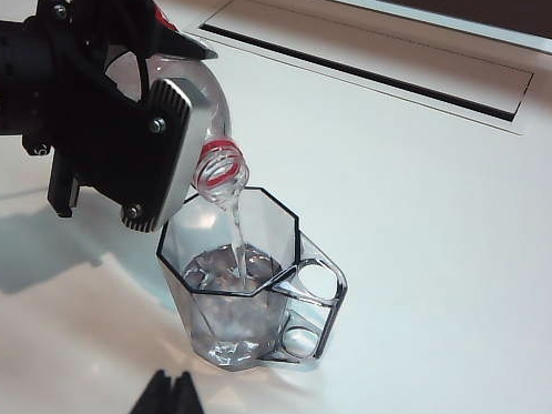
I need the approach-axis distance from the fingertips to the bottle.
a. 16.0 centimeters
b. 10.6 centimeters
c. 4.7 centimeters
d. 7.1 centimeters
a
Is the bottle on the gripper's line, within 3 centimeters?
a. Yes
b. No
b
